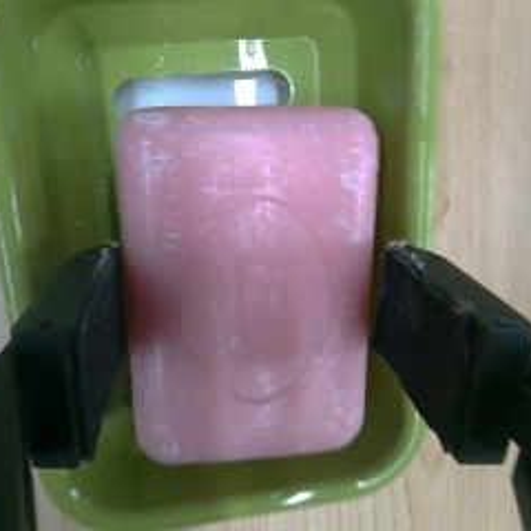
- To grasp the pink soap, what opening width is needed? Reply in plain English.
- 44 millimeters wide.
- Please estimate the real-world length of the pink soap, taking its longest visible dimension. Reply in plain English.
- Looks like 63 millimeters.
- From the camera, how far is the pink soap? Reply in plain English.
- Close to 79 millimeters.
